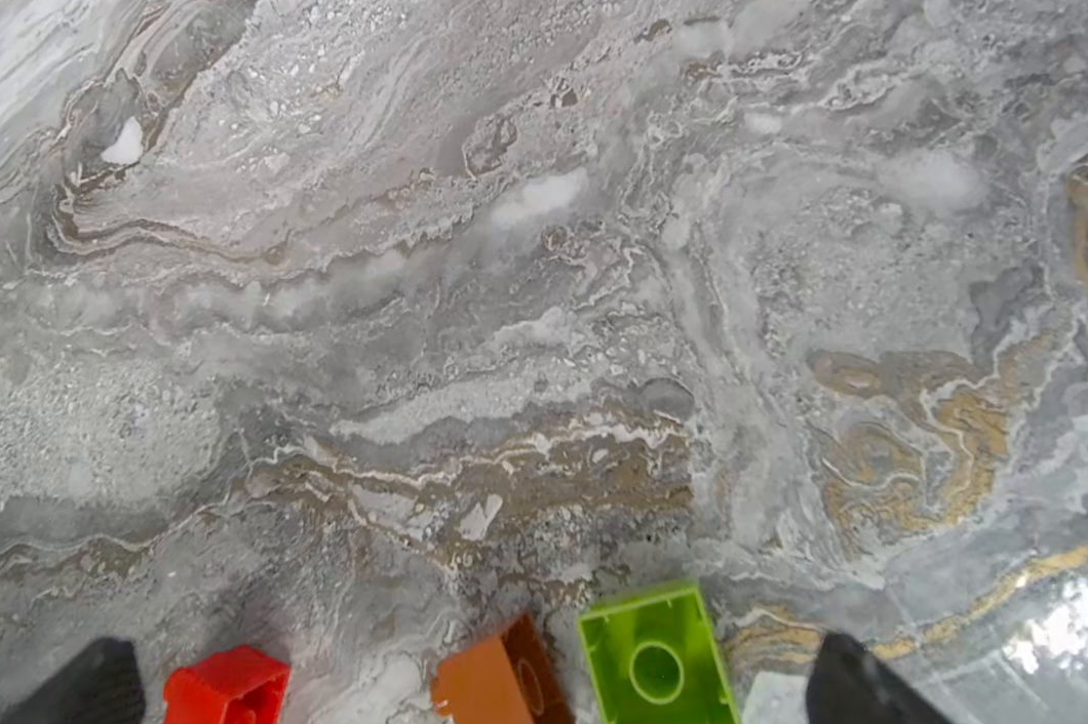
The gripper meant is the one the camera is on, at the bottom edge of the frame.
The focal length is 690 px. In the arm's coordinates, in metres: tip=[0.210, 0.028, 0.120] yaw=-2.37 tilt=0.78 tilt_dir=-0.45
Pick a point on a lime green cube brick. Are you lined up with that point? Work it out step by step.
Lime green cube brick: pixel (648, 634)
Spot straight below the gripper: (610, 577)
Offset right in the image ≈ 0.011 m
Offset up in the image ≈ -0.010 m
Image right, in the arm's axes = (cos(yaw), sin(yaw)) = (cos(-2.37), sin(-2.37)) = (-0.717, -0.697)
Image up, in the arm's axes = (-sin(yaw), cos(yaw)) = (0.697, -0.717)
Move = offset right · image right + offset up · image up = 0.011 · (-0.717, -0.697) + (-0.010) · (0.697, -0.717) = (-0.015, 0.000) m
Goal = tip + move = (0.210, 0.028) + (-0.015, 0.000) = (0.195, 0.028) m
Length of the move = √((-0.015)² + 0.000²) = 0.015 m
Lined up (within 0.02 m)? 0.015 < 0.02, so yes
